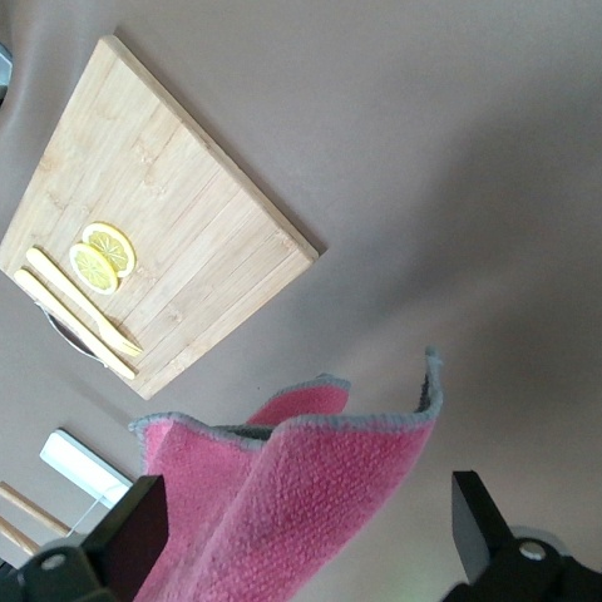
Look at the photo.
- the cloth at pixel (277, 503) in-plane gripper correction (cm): left by 1.1 / down by 0.6
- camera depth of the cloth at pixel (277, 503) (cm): 16.0
